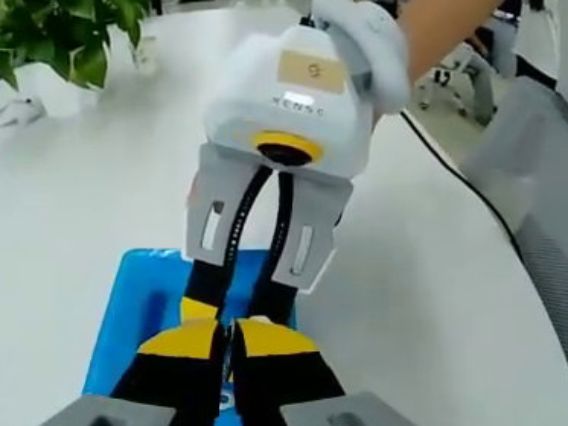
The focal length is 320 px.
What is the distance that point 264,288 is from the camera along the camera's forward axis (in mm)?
169

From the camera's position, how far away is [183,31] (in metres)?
1.011

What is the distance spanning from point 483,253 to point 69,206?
470 mm

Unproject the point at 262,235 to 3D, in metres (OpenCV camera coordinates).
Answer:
(-0.020, 0.021, 0.311)

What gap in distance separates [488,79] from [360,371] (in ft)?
7.978

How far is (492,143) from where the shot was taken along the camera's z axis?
361mm

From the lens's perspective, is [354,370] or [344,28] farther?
[354,370]

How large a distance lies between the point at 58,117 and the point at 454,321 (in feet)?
2.252

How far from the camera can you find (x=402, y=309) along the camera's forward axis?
0.254 metres

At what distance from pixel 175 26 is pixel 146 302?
1248mm

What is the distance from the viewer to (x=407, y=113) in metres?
0.519

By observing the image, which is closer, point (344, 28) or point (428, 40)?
point (344, 28)

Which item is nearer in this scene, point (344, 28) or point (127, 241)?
point (344, 28)

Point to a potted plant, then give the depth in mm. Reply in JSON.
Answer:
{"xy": [60, 15], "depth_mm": 324}

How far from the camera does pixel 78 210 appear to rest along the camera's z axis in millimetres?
314

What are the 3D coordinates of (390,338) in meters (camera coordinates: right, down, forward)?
(0.088, 0.100, 0.235)

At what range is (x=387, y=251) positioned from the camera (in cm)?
30.1

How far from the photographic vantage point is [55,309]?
0.223m
